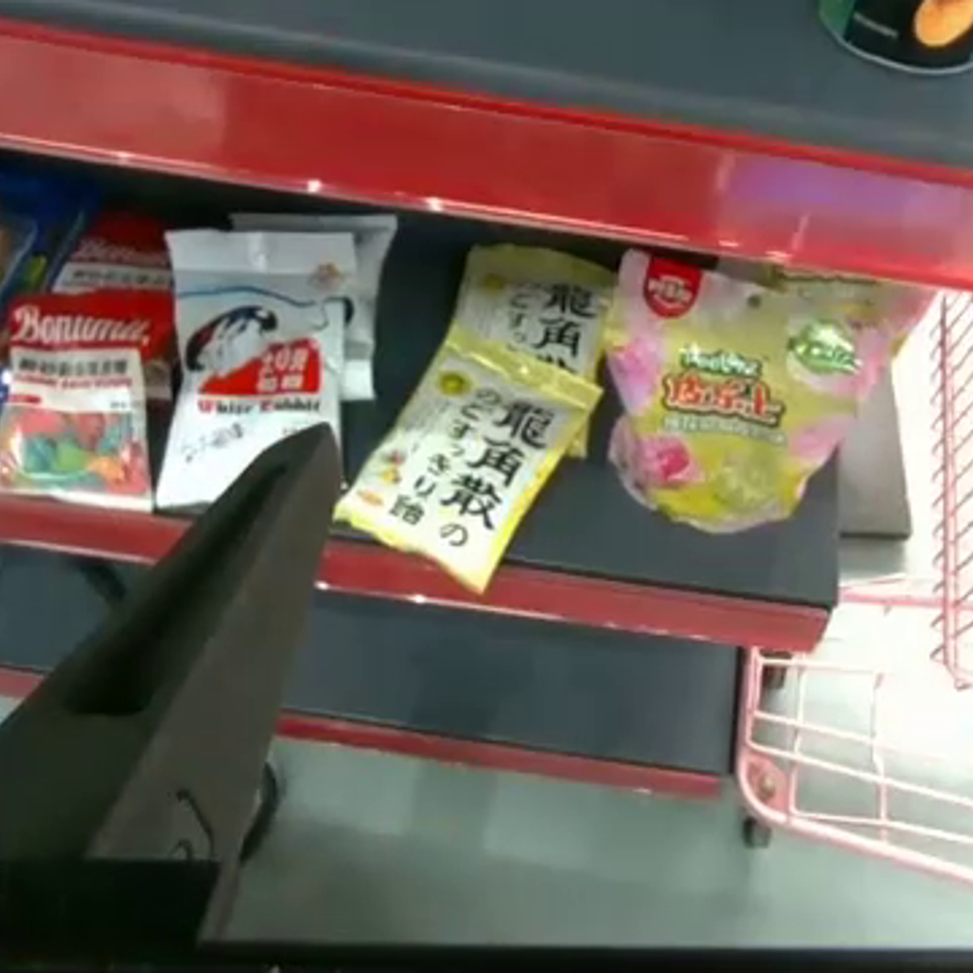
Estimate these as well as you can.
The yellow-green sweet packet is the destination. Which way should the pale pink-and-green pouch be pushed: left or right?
left

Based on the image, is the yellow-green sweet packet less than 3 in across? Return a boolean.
false

